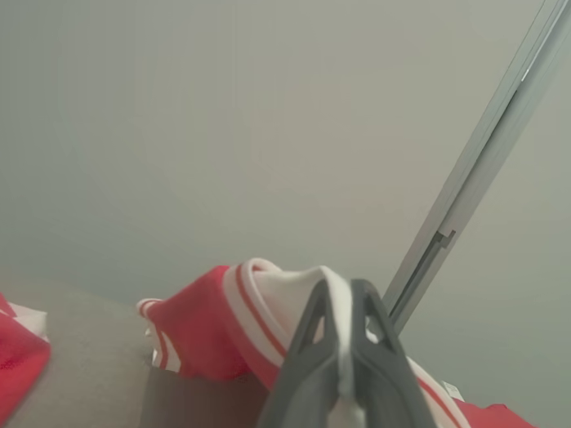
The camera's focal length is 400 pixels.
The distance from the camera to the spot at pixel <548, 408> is 76 cm.
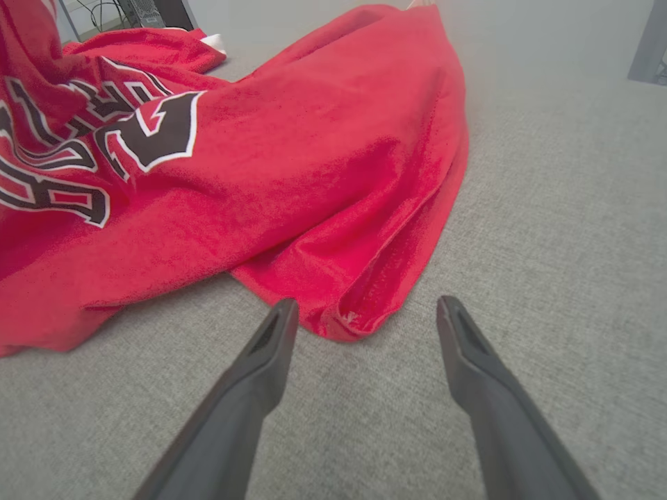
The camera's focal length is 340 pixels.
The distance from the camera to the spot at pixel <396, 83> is 17 cm.
